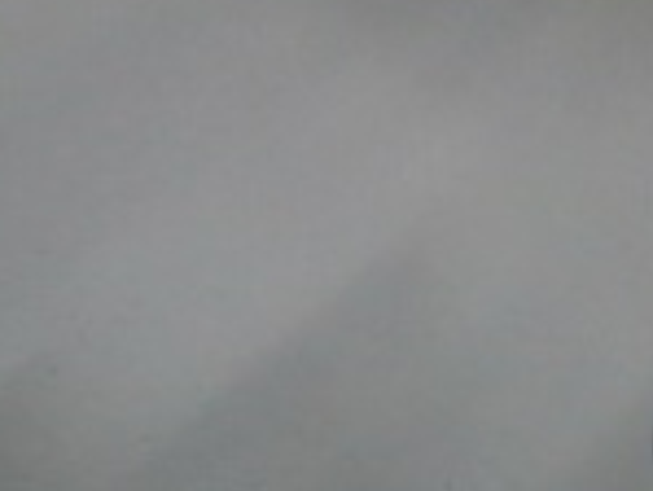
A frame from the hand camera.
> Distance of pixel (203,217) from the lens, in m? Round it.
0.14 m
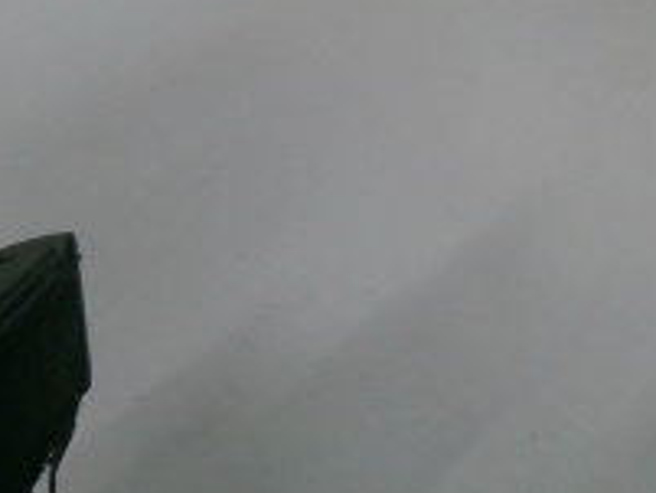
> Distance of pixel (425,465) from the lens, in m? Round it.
0.13 m
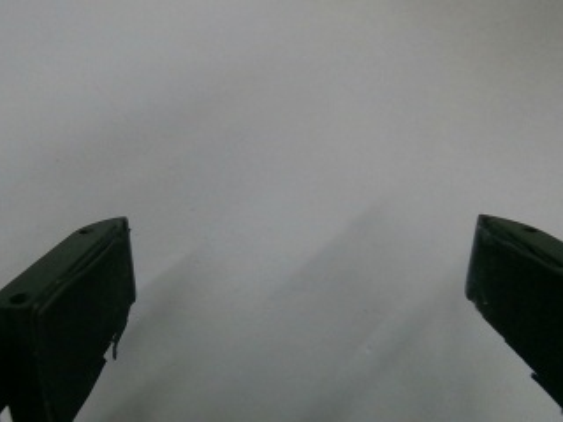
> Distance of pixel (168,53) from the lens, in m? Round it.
0.16 m
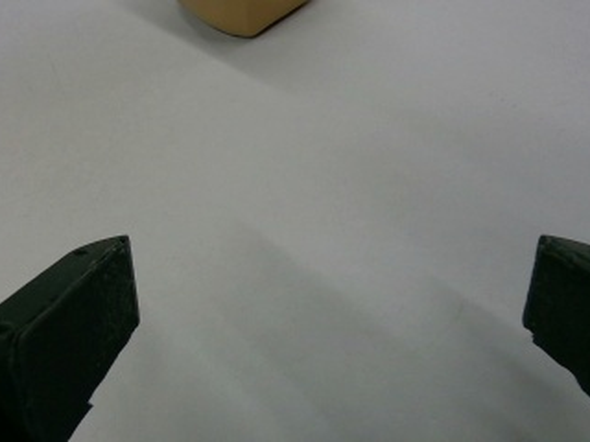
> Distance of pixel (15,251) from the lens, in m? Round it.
0.15 m
